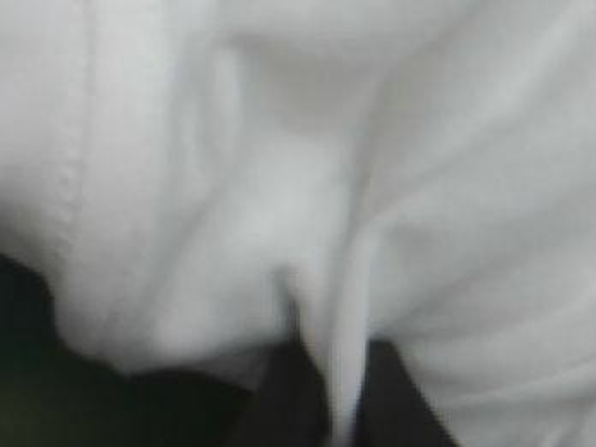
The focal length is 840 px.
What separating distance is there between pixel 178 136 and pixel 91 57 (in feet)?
0.04

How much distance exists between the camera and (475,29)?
112 mm

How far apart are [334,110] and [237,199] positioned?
0.71 inches

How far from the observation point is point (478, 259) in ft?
0.37

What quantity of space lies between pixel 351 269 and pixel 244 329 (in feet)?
0.05

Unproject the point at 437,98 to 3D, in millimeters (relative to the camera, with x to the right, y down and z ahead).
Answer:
(19, -17, 111)

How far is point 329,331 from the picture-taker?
0.11 meters

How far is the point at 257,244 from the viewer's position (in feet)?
0.35

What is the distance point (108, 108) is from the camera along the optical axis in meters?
0.10

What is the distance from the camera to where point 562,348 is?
121 millimetres

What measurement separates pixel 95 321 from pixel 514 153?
58 millimetres

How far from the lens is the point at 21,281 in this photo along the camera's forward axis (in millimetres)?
115

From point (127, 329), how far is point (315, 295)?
24mm

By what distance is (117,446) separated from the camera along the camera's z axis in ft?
0.39

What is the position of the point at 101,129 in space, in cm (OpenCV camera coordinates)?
(-2.3, -1.1, 10.1)

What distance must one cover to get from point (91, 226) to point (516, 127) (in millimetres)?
57

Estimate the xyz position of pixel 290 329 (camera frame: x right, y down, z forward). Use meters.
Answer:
(-0.001, 0.014, 0.111)

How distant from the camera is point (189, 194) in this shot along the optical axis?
4.20 inches
